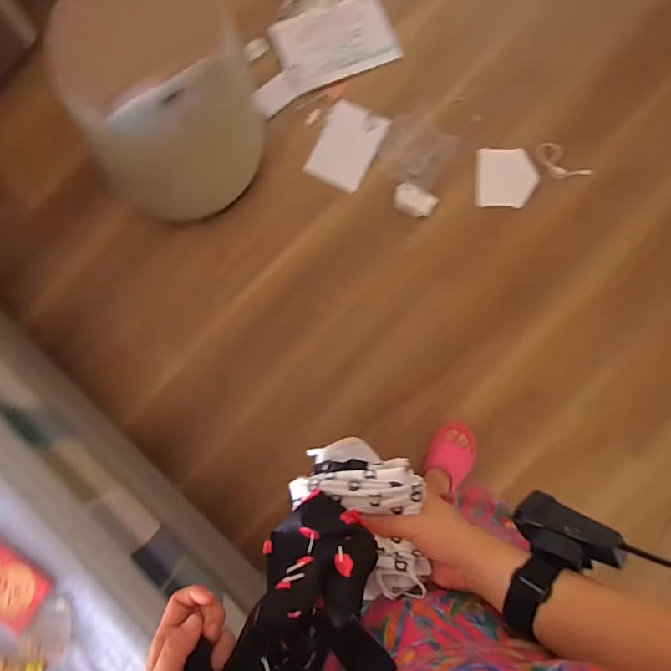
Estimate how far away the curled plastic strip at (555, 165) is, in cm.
134.3
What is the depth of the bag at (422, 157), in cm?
134.4
